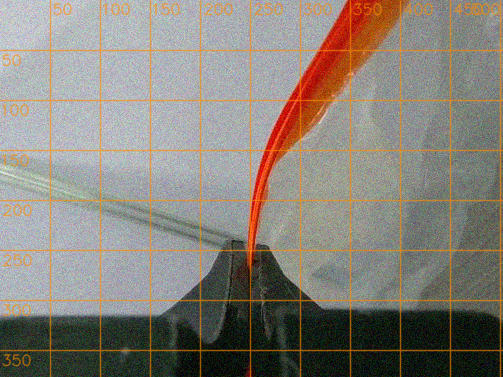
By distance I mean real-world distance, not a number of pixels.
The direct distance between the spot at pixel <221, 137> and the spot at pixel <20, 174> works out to 382 mm.
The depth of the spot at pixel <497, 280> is 444 mm.
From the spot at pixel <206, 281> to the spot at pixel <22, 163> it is 767 mm.
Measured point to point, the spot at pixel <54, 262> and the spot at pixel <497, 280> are 678 mm apart.
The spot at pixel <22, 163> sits 741 mm from the camera.
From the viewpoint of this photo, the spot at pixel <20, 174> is 714 mm away.
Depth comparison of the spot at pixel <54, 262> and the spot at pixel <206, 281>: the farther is the spot at pixel <54, 262>.
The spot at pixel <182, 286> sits 727 mm from the camera.
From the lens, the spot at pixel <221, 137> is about 656 mm away.
